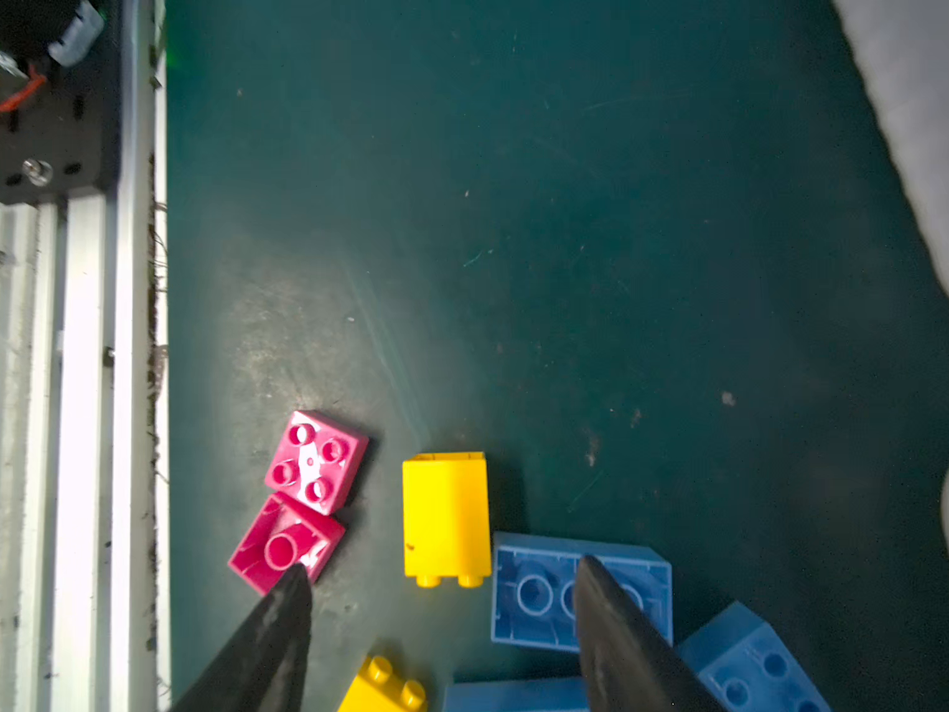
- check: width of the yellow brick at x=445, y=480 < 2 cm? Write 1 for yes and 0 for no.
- 0
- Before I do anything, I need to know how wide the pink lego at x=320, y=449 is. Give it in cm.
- 3.5 cm wide.
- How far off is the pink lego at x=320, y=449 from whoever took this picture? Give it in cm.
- Its depth is about 17.1 cm.
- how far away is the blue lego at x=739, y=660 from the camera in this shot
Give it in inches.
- I'd say 5.8 in.
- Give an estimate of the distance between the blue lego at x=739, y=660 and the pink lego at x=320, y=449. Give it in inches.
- Somewhere around 6.6 in.
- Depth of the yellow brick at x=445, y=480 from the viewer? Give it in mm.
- Looks like 157 mm.
